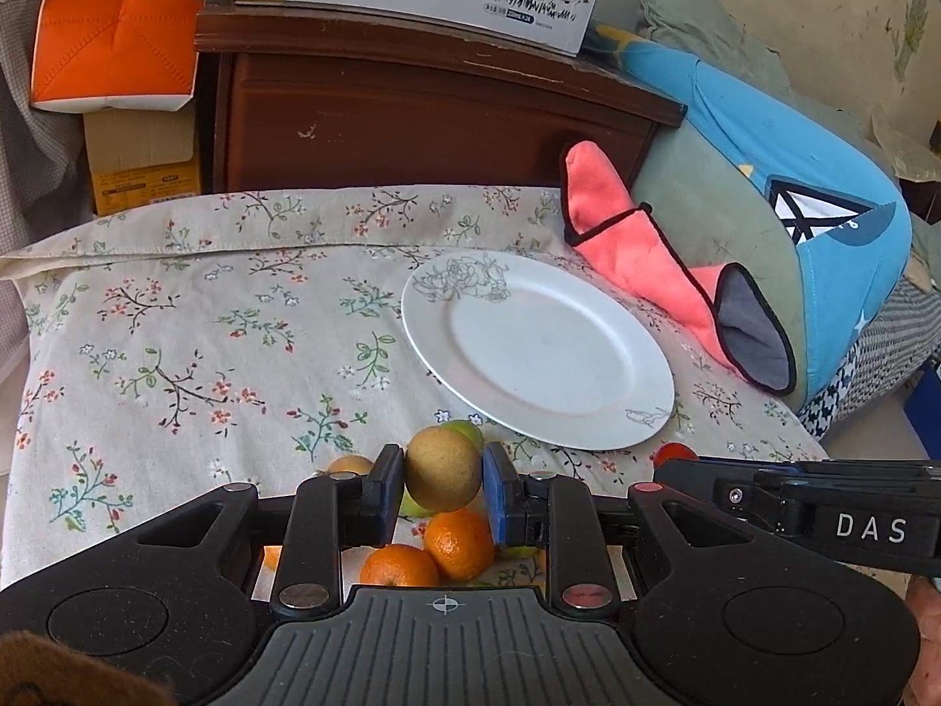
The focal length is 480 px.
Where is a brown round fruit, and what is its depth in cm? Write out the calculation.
Position in the image: (441, 465)
Endpoints: (442, 428), (442, 511)
Apparent size = 511 − 428 = 83 px
Actual size ≈ 2.6 cm
Depth = focal length × actual size / apparent size = 480 × 2.6 / 83 = 15.0 cm
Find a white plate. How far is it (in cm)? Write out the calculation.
Position in the image: (523, 339)
Endpoints: (406, 284), (669, 416)
Apparent size = √((669 − 406)² + (416 − 284)²) = 294 px
Actual size ≈ 20.0 cm
Depth = focal length × actual size / apparent size = 480 × 20.0 / 294 = 32.7 cm
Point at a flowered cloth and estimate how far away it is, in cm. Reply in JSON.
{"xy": [218, 339], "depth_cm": 26.8}
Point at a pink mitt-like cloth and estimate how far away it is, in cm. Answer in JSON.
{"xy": [718, 301], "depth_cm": 42.6}
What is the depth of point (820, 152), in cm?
32.4
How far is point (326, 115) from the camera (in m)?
0.345
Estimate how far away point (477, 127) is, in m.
0.403
